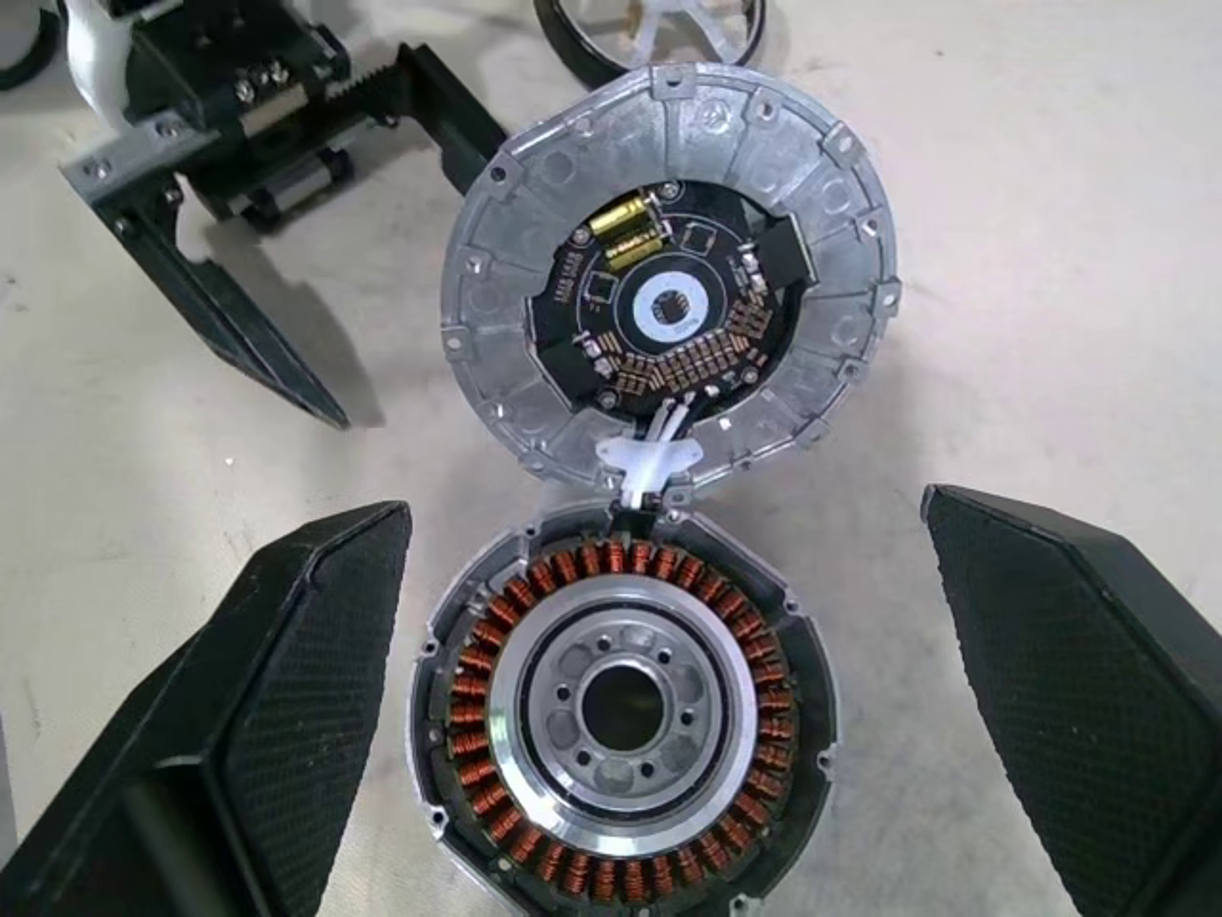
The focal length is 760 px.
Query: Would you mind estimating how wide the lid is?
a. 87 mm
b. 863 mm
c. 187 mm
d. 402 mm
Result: a.
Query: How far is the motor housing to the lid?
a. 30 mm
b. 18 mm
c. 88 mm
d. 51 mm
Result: c.
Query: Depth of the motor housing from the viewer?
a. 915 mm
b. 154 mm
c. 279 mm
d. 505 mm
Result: b.
